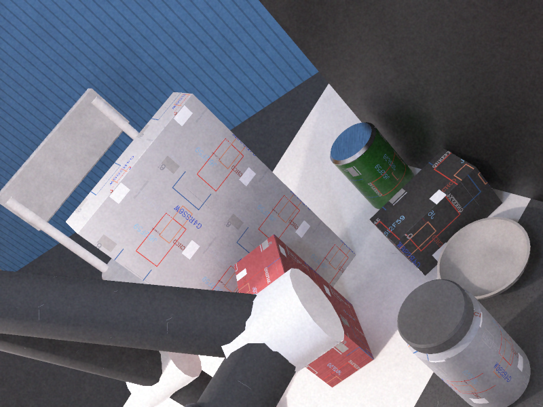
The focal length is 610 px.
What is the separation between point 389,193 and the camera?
832 mm

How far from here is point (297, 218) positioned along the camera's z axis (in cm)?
78.2

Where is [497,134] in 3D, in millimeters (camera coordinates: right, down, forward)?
(234, -71, 631)

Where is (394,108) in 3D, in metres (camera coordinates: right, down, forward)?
(0.152, -0.117, 0.752)

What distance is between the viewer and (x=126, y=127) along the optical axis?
185.4cm

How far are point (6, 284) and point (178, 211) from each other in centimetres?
28.8

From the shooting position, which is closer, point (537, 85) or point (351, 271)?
point (537, 85)

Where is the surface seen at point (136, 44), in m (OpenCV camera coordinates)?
(-0.625, -0.735, 2.820)

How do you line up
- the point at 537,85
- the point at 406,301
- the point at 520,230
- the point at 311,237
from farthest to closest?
the point at 311,237 → the point at 520,230 → the point at 406,301 → the point at 537,85

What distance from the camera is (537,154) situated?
609mm

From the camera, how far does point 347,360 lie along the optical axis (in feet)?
2.306

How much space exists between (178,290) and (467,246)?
413mm

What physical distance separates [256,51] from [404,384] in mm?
2341

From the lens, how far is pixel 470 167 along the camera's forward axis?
0.698m

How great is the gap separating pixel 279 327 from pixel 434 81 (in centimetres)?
35.6

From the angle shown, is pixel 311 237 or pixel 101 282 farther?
pixel 311 237

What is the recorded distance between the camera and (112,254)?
668 millimetres

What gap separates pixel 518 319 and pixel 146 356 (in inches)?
15.06

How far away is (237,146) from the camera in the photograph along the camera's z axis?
28.32 inches

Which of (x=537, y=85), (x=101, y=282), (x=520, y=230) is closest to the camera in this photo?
(x=101, y=282)

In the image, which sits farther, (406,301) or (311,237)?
(311,237)

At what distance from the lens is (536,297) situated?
2.041ft

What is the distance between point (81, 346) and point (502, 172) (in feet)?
1.605
